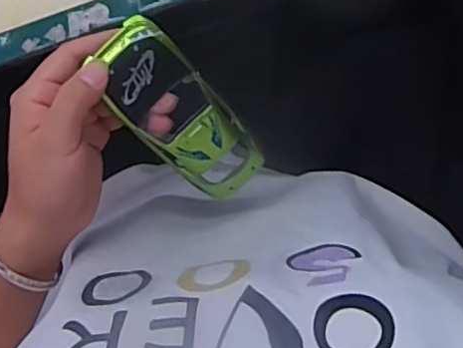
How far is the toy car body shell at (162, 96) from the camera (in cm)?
36.0
